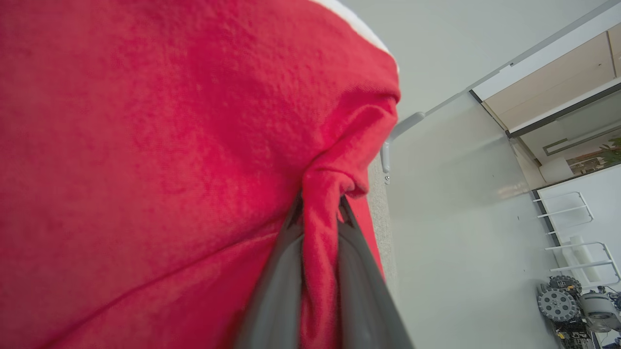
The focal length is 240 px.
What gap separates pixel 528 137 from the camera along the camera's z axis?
3.23 m

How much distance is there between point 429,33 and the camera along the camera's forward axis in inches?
22.20

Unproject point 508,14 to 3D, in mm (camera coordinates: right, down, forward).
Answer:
(449, -360, 514)

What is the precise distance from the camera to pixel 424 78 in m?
0.68

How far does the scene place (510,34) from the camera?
0.56 meters

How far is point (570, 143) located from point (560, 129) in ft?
0.95

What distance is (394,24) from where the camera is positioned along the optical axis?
0.55 metres

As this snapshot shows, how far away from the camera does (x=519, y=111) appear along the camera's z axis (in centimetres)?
298.9

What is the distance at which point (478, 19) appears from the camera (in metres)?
0.53

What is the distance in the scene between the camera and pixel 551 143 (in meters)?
3.19

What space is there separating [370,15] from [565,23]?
47.0cm

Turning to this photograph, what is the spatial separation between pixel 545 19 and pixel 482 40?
13.3cm

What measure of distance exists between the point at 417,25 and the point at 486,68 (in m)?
0.26

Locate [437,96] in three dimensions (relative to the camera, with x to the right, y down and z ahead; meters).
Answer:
(0.400, -0.238, 0.738)

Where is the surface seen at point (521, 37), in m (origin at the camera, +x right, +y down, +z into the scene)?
(0.520, -0.335, 0.559)

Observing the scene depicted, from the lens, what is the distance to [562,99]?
2.78 m
